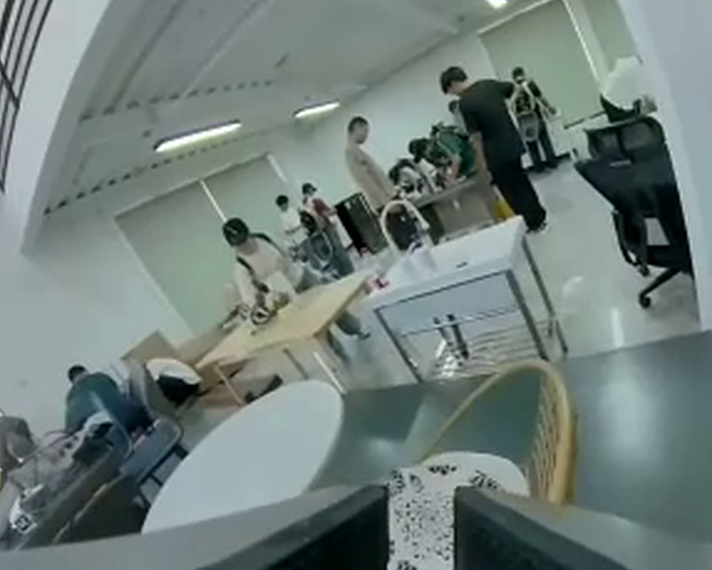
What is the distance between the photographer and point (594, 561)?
5.1 cm

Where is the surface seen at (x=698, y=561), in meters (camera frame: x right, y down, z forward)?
(0.062, 0.052, 0.041)

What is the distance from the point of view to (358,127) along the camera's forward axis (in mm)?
4180

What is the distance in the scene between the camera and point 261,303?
9.304 feet

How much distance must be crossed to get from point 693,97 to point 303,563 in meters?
1.32

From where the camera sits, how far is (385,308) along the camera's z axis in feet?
5.81

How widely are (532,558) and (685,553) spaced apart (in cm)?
3.2

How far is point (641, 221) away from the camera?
153.8 centimetres

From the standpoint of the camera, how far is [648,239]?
1559 mm

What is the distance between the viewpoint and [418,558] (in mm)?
515

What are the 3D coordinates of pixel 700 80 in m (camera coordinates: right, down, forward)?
(0.933, -0.605, 0.713)

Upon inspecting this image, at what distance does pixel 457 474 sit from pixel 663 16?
1268 millimetres

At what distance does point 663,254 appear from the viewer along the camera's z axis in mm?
1542

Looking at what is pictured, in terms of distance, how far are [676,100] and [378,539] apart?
1297mm
